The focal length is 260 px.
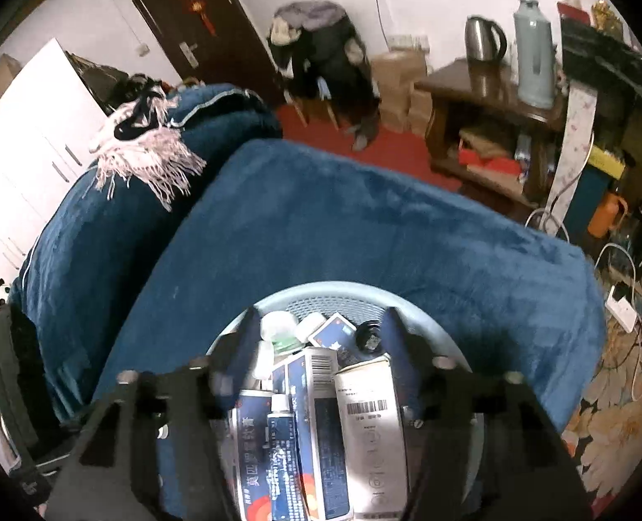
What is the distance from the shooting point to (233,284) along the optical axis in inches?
14.74

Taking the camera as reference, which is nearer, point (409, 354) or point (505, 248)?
point (409, 354)

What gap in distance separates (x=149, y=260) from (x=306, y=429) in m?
0.550

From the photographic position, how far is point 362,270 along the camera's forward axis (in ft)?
0.957

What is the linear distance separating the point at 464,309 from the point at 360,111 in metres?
1.529

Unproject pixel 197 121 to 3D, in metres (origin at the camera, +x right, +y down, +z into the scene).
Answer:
(-0.335, -0.374, 0.556)

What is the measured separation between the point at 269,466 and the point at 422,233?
0.277 m

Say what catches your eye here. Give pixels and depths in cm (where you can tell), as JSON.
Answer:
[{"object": "black cap", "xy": [368, 335], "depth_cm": 19.1}, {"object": "round pale blue basket", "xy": [430, 316]}, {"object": "wooden table", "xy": [484, 96], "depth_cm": 52.3}, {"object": "pink fringed scarf", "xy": [143, 154], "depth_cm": 45.8}]

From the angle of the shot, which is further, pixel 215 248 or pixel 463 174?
pixel 463 174

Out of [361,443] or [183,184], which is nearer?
[361,443]

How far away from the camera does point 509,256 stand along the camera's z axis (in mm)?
222

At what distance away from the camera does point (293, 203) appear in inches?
16.55

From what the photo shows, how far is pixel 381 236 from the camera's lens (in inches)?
11.96

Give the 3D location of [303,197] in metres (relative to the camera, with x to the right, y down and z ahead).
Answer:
(-0.030, -0.105, 0.416)

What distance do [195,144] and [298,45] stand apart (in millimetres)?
928

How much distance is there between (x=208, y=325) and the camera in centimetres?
35.1

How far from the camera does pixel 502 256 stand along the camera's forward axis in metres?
0.225

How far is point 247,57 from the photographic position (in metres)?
1.665
